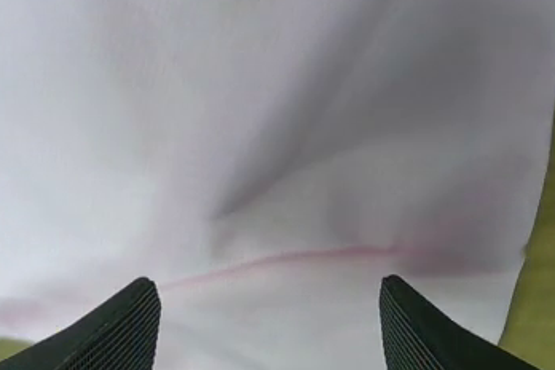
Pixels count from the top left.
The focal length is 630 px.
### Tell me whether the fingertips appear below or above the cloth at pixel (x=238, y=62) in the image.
Below

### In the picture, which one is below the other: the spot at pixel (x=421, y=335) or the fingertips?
The spot at pixel (x=421, y=335)

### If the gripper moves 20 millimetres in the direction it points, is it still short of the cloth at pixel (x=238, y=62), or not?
Yes

